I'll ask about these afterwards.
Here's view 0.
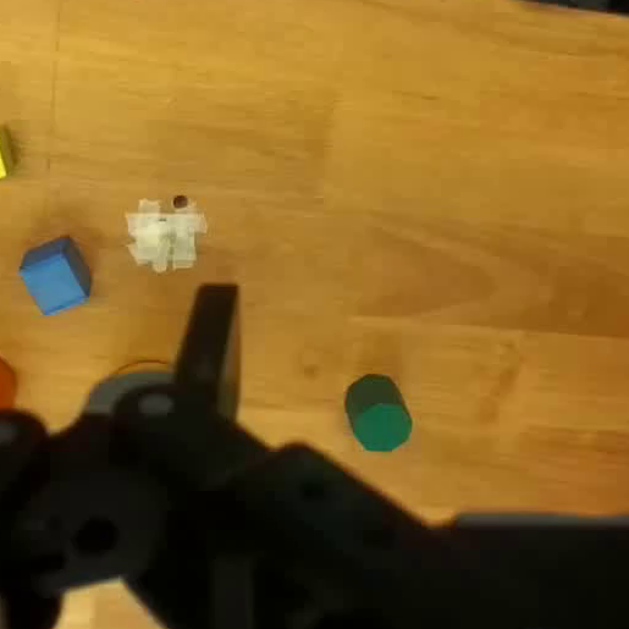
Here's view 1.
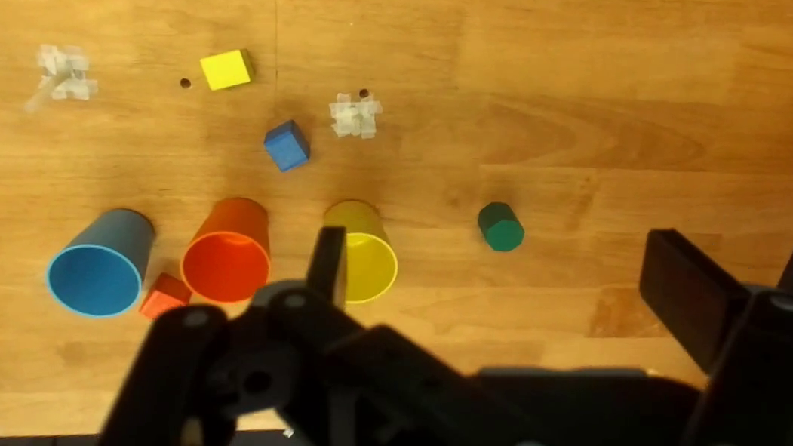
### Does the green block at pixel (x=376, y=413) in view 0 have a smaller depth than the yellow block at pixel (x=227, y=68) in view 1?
nope

